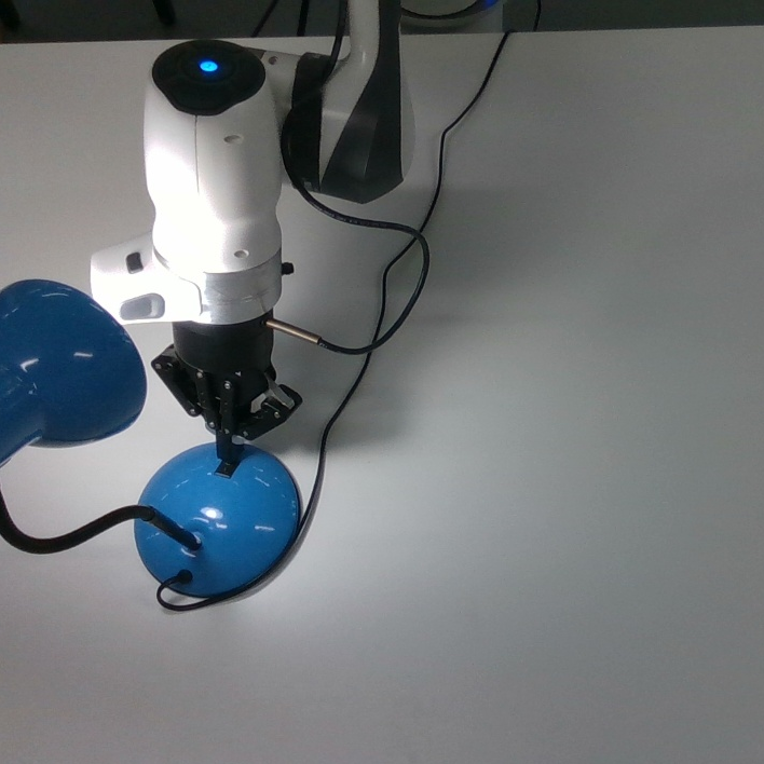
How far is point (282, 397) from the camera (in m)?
0.772
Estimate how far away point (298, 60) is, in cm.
69.1
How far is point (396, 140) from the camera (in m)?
0.697
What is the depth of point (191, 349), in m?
0.718
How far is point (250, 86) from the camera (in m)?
0.600
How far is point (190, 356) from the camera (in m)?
0.724
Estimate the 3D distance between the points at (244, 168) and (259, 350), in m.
0.167
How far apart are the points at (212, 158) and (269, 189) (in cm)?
5.0
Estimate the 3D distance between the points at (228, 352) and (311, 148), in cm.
16.3
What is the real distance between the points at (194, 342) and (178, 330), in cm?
1.7
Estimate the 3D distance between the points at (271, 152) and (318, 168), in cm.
7.3
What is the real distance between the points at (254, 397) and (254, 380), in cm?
1.9
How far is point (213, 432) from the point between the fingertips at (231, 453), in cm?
3.0
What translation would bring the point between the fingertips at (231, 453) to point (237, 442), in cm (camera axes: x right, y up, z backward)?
1.3, 1.1, 2.5
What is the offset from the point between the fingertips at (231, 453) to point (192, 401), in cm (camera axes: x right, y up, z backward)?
-1.9, 4.6, 4.4
